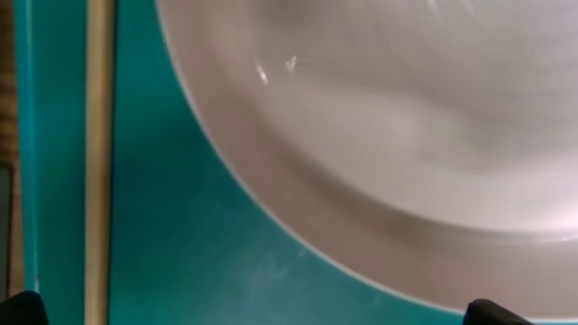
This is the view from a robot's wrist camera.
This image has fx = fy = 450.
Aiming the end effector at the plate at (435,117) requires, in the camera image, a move up.
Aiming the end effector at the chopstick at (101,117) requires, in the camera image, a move up.
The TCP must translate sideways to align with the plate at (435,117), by 4.8 cm right.
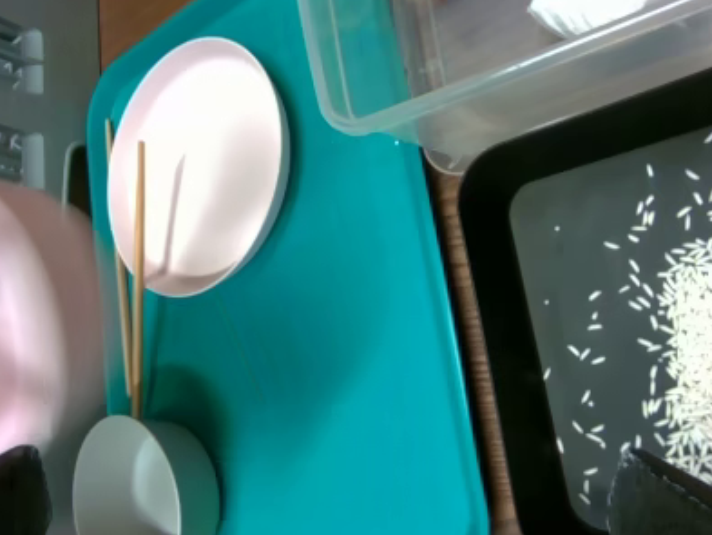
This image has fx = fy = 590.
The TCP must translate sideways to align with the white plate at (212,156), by 8.5 cm left.
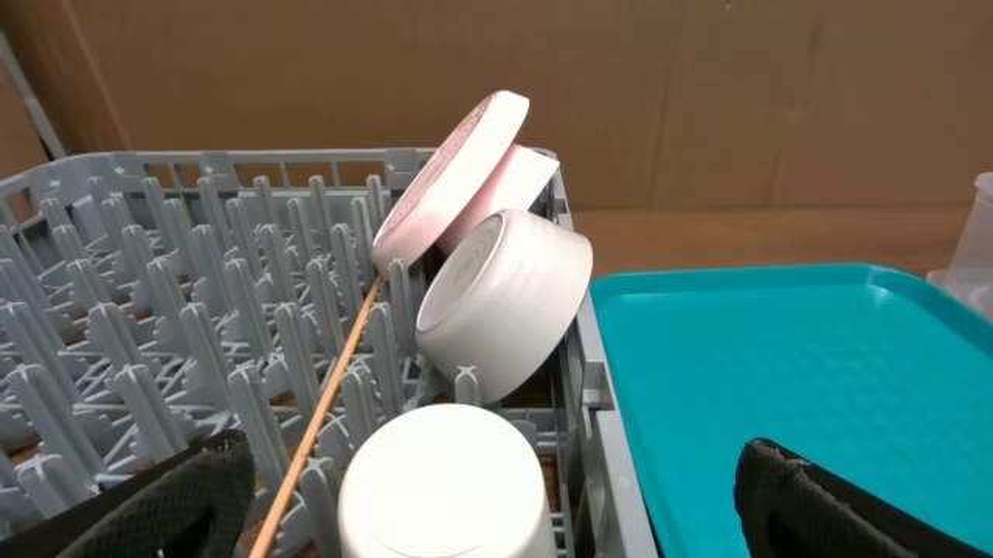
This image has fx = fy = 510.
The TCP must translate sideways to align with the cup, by 1.5 cm left.
